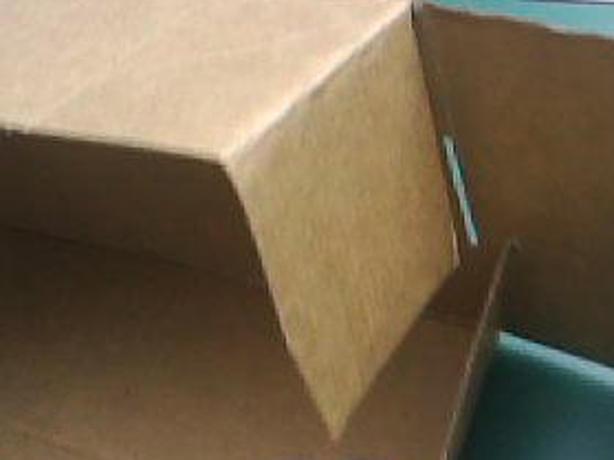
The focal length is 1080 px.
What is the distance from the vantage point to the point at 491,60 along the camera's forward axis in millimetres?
309

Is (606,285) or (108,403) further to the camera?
(108,403)

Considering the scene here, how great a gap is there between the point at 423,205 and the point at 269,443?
15.1cm

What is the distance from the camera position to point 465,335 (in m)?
0.46

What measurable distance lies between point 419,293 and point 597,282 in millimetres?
62

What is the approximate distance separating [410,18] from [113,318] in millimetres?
258

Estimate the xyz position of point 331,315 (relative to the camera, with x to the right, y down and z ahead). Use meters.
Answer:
(0.007, 0.025, 0.320)

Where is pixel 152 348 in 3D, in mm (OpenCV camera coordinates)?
(-71, 55, 499)

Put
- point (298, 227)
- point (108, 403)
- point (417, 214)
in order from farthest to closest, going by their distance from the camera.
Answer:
point (108, 403)
point (417, 214)
point (298, 227)

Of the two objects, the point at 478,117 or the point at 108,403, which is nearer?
the point at 478,117

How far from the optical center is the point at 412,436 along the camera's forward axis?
1.445 feet

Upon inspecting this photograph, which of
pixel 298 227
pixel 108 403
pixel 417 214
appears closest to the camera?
pixel 298 227

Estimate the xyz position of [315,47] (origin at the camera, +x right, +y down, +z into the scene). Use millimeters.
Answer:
(2, -49, 293)

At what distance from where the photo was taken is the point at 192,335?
49.8 centimetres

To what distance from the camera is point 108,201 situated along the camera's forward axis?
495mm

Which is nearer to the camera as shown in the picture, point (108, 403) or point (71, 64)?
point (71, 64)

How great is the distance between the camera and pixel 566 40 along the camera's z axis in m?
0.29

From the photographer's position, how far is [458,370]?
45.2 cm

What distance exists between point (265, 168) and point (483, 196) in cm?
12.1

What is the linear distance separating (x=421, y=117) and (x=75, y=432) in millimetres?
239

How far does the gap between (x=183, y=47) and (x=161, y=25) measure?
15mm

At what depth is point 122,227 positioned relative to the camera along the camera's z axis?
516mm

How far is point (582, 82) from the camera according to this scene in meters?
0.30
